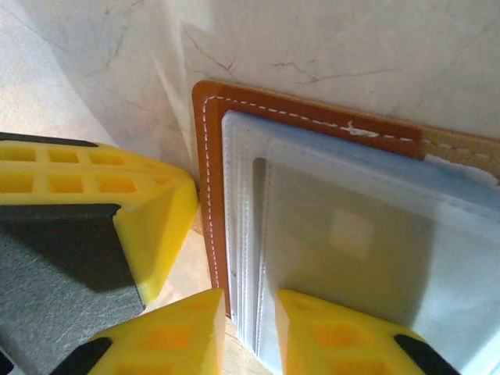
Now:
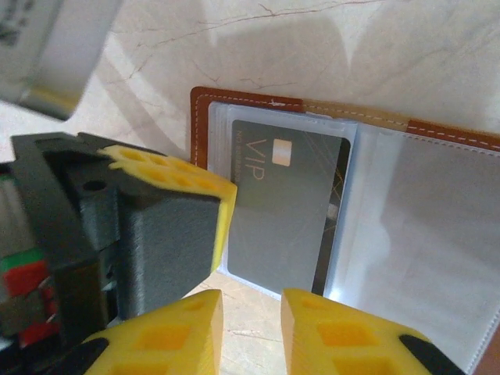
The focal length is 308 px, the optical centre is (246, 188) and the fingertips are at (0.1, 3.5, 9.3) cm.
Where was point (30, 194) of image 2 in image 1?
out of view
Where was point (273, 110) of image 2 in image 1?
[350, 144]
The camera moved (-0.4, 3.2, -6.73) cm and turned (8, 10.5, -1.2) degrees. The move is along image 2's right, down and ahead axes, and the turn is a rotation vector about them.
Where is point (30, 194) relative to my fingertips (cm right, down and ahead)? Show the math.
In image 1: out of view, so can't triangulate
Estimated depth ≈ 7.4 cm
Right of the camera = (x - centre x) · depth / focal length = (30 - 246) · 7.4 / 308 = -5.2 cm
Down from the camera = (y - centre y) · depth / focal length = (194 - 188) · 7.4 / 308 = 0.1 cm
From the fingertips = (right, down, depth) - fingertips = (-5.2, 0.1, 7.4) - (0.1, 3.5, 9.3) = (-5.3, -3.4, -1.9) cm
Between the fingers? no
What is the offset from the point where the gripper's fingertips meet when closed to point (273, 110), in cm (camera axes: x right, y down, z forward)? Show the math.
In image 1: (350, 144)
Lens distortion: small
Corrected for the turn = (350, 144) rotated by (-8, -10.5, 1.2) degrees = (290, 190)
Parallax in y = 190 - 110 = 80 px
Pixels from centre = 190 - 188 = 2 px
Depth = (focal length · move down - pixels from centre · move ahead) / parallax = (308 · 3.2 - 2 · (-6.73)) / 80 = (985.6 - (-13.46)) / 80 = 999.06 / 80 = 12.5 cm
Right of the camera = (x - centre x) · depth / focal length = (273 - 246) · 12.5 / 308 = 1.1 cm
Down from the camera = (y - centre y) · depth / focal length = (110 - 188) · 12.5 / 308 = -3.2 cm
From the fingertips = (right, down, depth) - fingertips = (1.1, -3.2, 12.5) - (0.1, 3.5, 9.3) = (1.0, -6.7, 3.2) cm
Between the fingers? no
